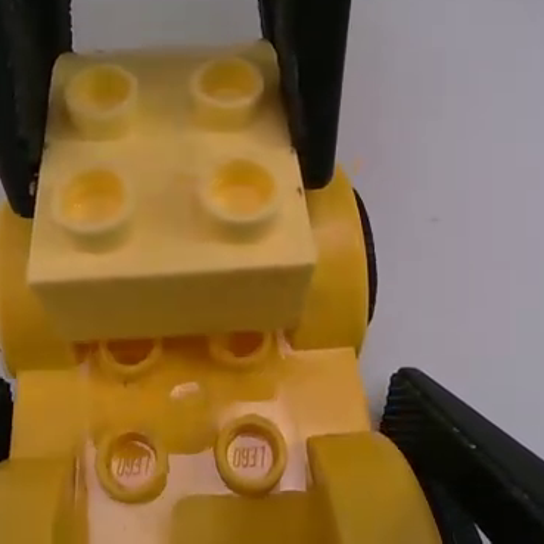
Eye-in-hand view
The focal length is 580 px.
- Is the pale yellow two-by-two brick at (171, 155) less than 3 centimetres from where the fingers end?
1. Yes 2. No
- 2
